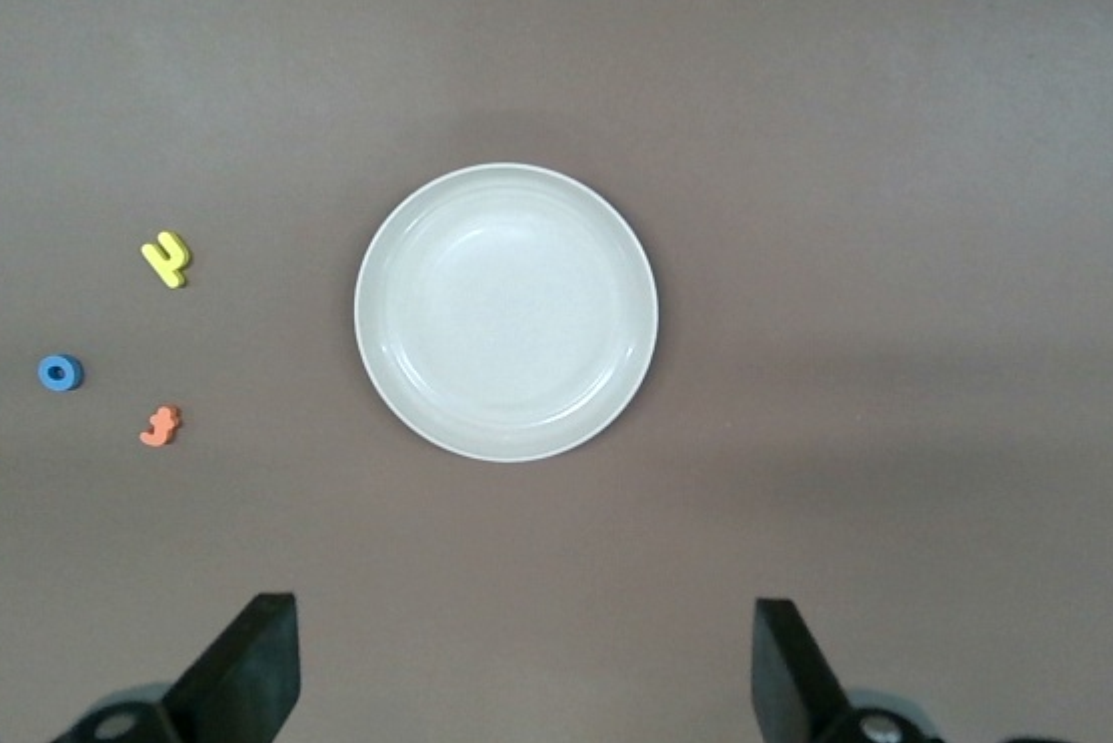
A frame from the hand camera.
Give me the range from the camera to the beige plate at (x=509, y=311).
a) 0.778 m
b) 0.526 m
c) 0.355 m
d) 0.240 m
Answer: b
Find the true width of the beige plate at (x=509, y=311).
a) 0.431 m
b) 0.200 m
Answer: b
